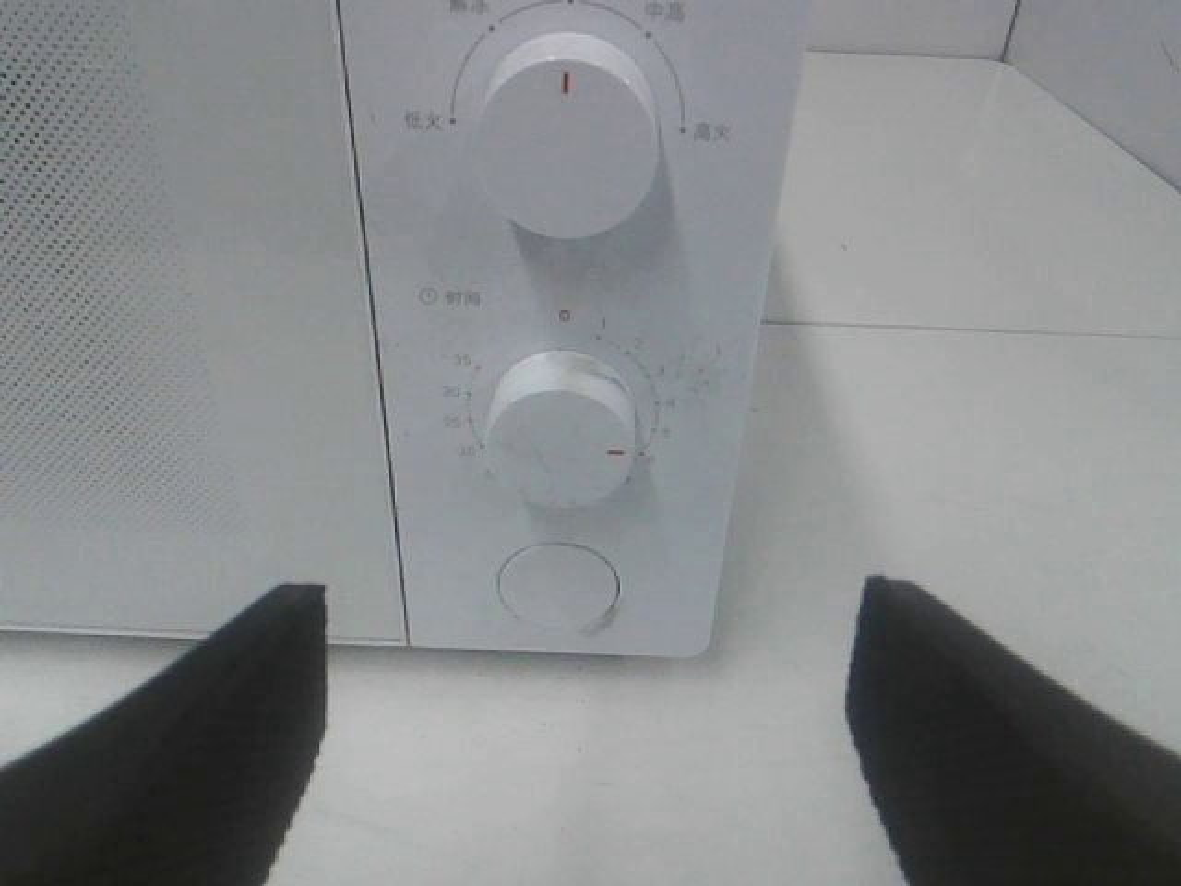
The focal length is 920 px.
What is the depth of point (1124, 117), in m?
0.73
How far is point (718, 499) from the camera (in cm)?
24.8
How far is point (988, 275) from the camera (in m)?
0.55
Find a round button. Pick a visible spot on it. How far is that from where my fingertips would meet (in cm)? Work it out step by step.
Where the fingertips would meet: pixel (592, 647), depth ≈ 12.0 cm
Round button: pixel (558, 587), depth ≈ 26.7 cm
Forward = object depth − fingertip depth = 26.7 − 12.0 = 14.7 cm
Right of the fingertips ≈ -1.0 cm
Down from the fingertips ≈ 2.1 cm
Distance = √(forward² + right² + down²) = √(14.7² + (-1.0)² + 2.1²) = 14.9 cm
